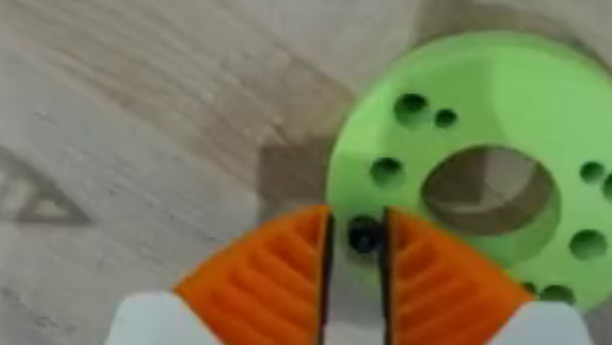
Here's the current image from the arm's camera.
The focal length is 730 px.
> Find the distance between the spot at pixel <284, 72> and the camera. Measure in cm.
21.3 cm
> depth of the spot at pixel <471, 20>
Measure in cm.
19.5 cm
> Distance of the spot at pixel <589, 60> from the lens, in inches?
7.4 in
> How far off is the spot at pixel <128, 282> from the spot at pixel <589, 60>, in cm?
16.7 cm
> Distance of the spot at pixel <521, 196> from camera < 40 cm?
yes
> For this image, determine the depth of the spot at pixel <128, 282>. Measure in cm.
25.8 cm
